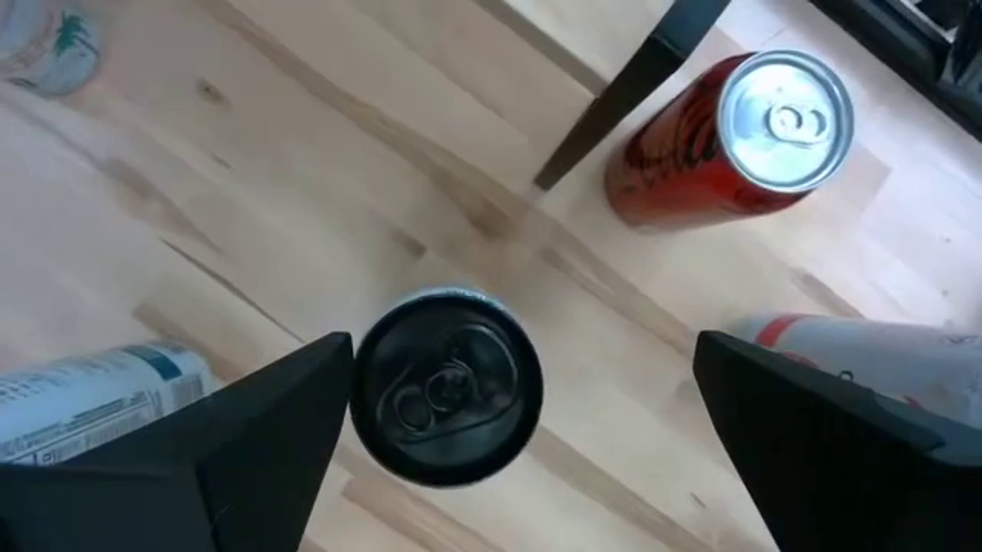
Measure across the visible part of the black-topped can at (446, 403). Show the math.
Physical size ≈ 5.5 cm
Opposite edges: (446, 290), (446, 486)
Size in the image = 486 - 290 = 196 px
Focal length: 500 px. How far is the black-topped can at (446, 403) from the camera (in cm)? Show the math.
Distance = focal length * physical size / size in the image = 500 * 5.5 / 196 = 14.0 cm
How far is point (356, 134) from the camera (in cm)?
29.1
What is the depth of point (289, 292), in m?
0.286
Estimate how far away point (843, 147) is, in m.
0.186
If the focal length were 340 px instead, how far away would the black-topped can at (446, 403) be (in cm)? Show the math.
Distance = focal length * physical size / size in the image = 340 * 5.5 / 196 = 9.5 cm
